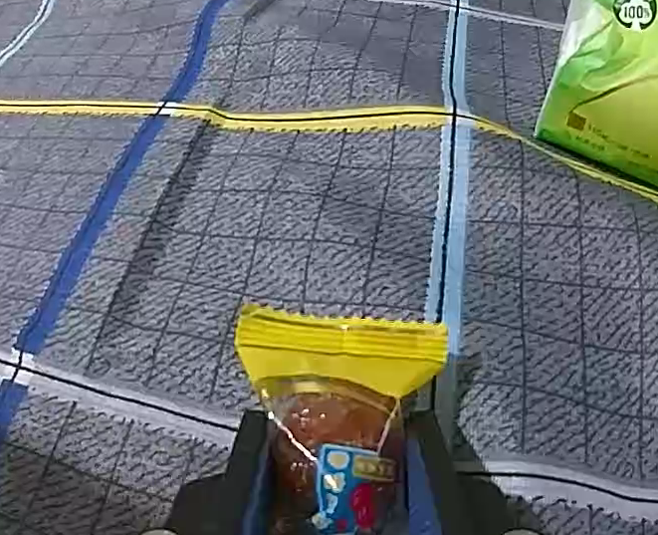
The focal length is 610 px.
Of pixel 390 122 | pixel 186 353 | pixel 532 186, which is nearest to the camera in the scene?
pixel 186 353

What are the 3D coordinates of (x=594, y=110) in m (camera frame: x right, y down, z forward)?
(0.079, -0.047, 0.166)

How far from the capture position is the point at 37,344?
0.145 m

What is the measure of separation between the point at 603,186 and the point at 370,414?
0.108 metres

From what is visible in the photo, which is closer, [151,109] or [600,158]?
[600,158]

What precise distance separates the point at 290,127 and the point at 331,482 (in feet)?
0.418

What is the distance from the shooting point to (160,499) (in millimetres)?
119

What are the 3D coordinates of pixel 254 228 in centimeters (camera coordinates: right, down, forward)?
(-2.1, -1.1, 16.8)

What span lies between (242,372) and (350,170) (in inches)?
2.87

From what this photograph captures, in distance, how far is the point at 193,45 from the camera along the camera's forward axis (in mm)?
236

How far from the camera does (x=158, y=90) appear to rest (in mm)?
216

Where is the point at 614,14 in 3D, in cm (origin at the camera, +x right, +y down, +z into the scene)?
(8.6, -7.7, 16.0)

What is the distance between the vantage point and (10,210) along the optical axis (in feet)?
0.584

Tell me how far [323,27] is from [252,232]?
11.9 centimetres

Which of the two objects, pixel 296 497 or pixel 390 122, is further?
pixel 390 122

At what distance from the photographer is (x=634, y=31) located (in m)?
0.156

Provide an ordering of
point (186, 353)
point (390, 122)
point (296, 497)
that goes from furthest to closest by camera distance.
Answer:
point (390, 122)
point (186, 353)
point (296, 497)

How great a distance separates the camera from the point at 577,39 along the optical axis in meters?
0.165

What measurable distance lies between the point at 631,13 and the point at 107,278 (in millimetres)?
171

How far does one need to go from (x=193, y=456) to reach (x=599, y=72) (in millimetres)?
150

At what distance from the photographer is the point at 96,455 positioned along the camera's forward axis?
0.411 ft

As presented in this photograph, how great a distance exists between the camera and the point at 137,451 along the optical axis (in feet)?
0.414

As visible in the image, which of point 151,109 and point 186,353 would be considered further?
point 151,109
